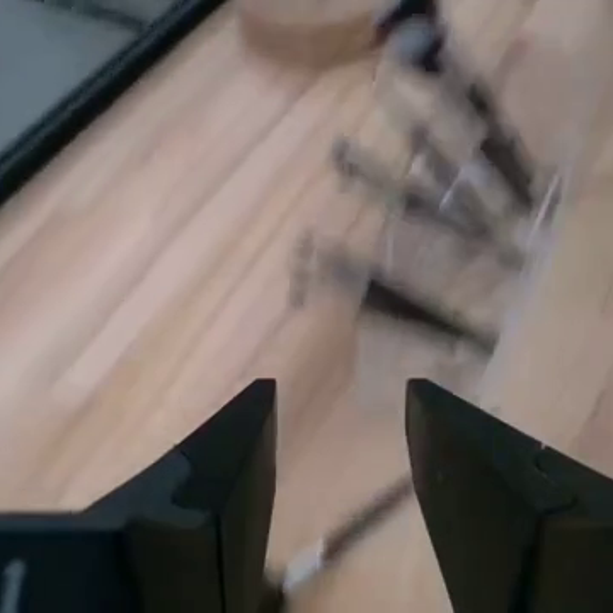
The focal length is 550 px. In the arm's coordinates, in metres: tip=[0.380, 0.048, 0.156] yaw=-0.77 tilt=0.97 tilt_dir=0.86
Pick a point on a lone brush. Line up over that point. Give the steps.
Lone brush: at (339, 532)
Spot straight below the gripper: (347, 570)
Offset right in the picture: about -0.003 m
Offset up in the picture: about 0.016 m
Picture right, in the arm's axes = (cos(yaw), sin(yaw)) = (cos(-0.77), sin(-0.77)) = (0.718, -0.696)
Picture up, in the arm's axes = (-sin(yaw), cos(yaw)) = (0.696, 0.718)
Move = offset right * picture right + offset up * picture up = -0.003 * (0.718, -0.696) + 0.016 * (0.696, 0.718) = (0.009, 0.014) m
Goal = tip + move = (0.380, 0.048) + (0.009, 0.014) = (0.389, 0.062) m
Length of the move = sqrt(0.009^2 + 0.014^2) = 0.017 m
Lined up to begin with (within 0.02 m)? 0.017 < 0.02, so yes
